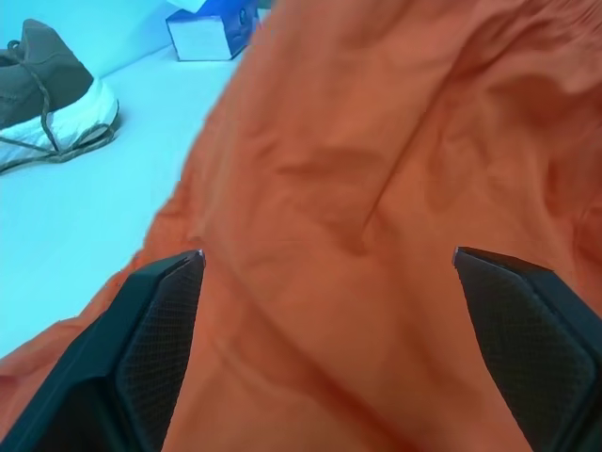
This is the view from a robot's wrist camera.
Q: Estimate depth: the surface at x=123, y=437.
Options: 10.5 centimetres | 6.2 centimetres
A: 6.2 centimetres
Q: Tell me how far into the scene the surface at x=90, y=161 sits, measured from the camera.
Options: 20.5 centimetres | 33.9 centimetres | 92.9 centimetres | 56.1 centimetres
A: 33.9 centimetres
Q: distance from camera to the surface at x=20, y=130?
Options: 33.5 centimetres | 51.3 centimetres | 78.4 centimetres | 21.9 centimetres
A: 33.5 centimetres
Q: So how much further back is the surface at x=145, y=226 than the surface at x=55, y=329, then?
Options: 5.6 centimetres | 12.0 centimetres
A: 5.6 centimetres
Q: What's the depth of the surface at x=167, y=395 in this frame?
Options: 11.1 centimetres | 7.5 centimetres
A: 7.5 centimetres
